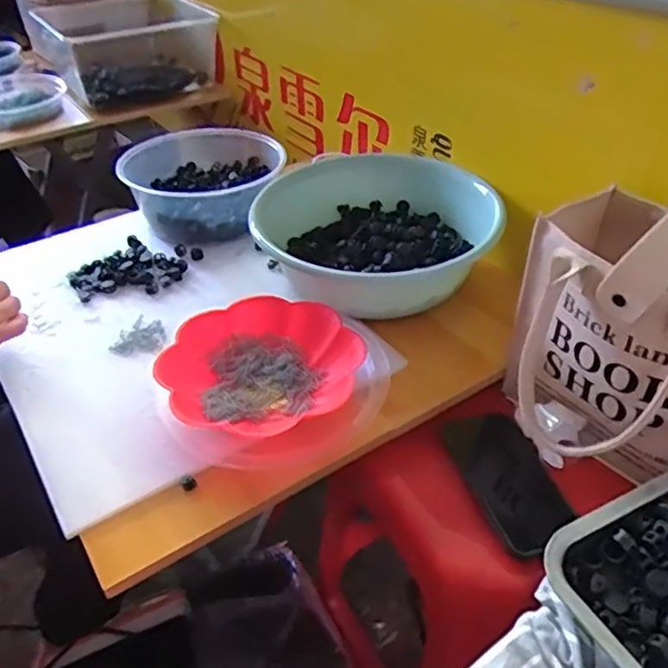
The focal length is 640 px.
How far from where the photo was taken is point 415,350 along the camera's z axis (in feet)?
2.484

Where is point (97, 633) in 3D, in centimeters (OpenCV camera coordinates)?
(-28.9, 36.5, 78.0)

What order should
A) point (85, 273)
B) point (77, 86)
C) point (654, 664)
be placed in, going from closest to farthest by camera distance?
point (654, 664) → point (85, 273) → point (77, 86)

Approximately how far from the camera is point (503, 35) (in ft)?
4.066

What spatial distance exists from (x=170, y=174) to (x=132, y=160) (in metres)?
0.086

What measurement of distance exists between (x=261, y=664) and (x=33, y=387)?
1.289 ft

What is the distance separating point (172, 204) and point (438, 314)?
0.405 meters

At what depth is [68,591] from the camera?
839 mm

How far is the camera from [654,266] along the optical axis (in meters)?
0.489

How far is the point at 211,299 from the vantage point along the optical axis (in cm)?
79.6

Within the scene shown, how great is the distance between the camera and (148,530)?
0.545m

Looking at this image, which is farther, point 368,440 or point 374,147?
point 374,147

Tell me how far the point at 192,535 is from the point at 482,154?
111.2 cm

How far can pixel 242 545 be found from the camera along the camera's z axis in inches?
35.52

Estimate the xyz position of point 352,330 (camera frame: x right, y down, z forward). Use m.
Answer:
(0.019, -0.003, 0.668)

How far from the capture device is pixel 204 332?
2.208 ft

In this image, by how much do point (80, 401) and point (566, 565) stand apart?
0.469 m

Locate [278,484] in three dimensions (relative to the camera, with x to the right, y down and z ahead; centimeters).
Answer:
(-5.0, 13.6, 57.7)

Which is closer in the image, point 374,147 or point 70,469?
point 70,469

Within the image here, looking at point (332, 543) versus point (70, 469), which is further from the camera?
point (332, 543)

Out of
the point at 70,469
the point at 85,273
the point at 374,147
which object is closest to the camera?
the point at 70,469

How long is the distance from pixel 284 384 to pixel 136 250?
0.336 meters

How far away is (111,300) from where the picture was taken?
2.583ft
